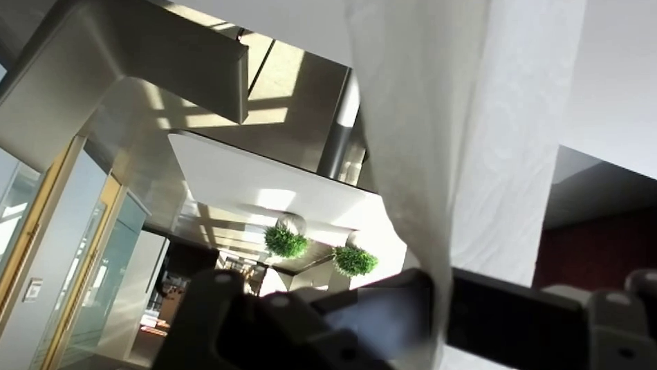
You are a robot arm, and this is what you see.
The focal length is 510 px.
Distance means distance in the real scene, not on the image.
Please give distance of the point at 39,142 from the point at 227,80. approximately 0.56 meters
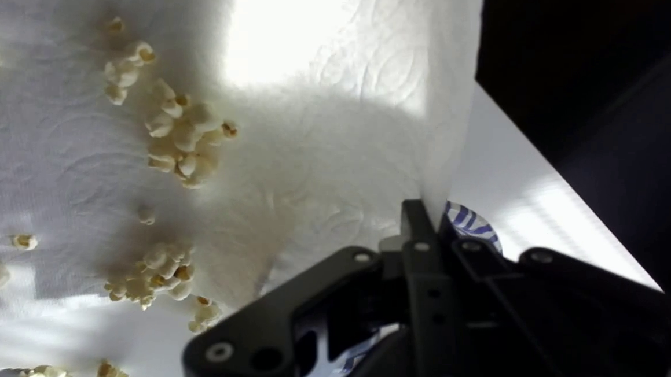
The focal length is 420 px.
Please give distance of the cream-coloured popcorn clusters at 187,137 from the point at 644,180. approximately 0.69 meters
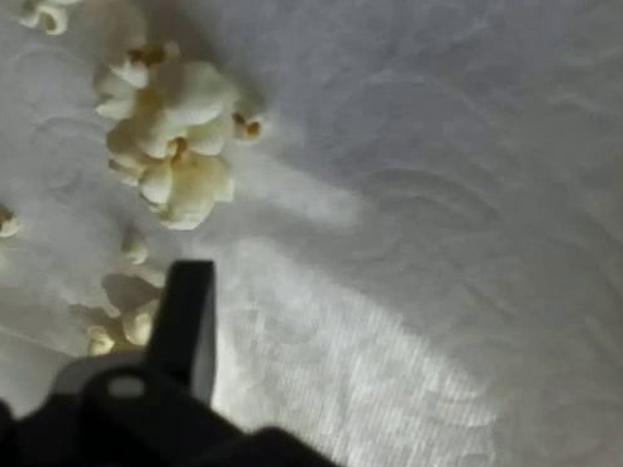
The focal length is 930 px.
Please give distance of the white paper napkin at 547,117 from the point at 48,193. approximately 0.16 meters
